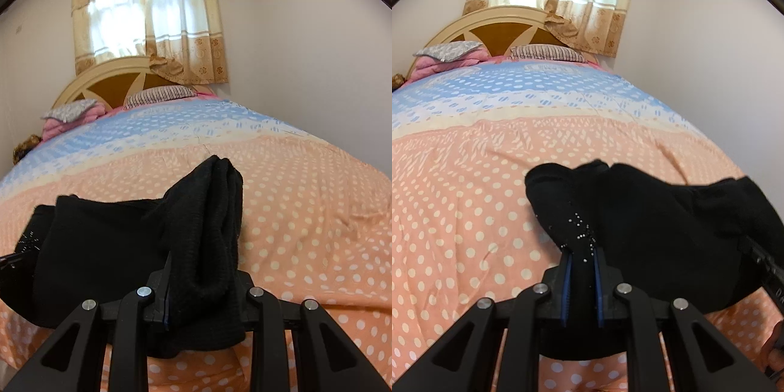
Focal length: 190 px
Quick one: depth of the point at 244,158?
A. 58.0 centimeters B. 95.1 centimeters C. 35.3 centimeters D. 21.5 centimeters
C
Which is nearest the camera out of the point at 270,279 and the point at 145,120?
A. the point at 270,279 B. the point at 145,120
A
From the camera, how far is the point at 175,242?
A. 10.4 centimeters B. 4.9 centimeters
A
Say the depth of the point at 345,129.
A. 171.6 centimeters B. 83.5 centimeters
B
